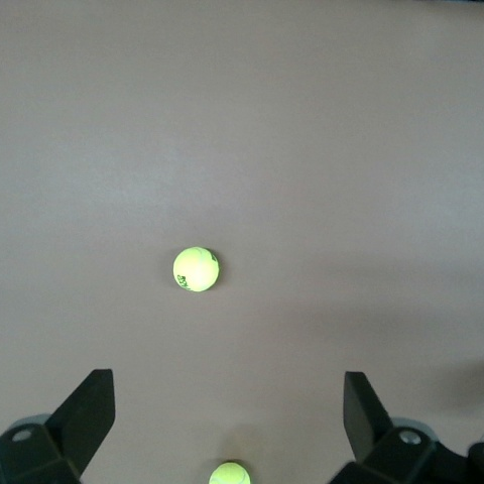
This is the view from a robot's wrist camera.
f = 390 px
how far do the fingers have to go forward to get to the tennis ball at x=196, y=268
About 41.3 centimetres.
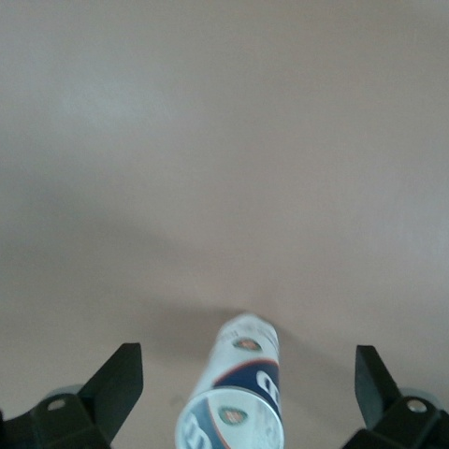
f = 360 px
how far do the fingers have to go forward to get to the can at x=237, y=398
About 7.8 centimetres.
